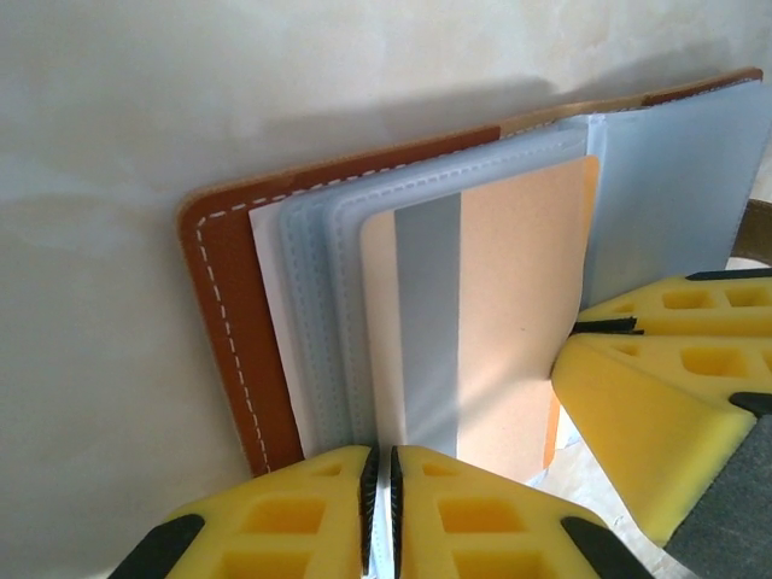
(1) With pixel x increasing to the right, is the image centre's x minus the open card holder at pixel (235, 326)'s x-coordinate positive or negative?
Solution: positive
(2) If the camera were level and pointing due south, would the open card holder at pixel (235, 326) be toward the west or east?
Solution: east
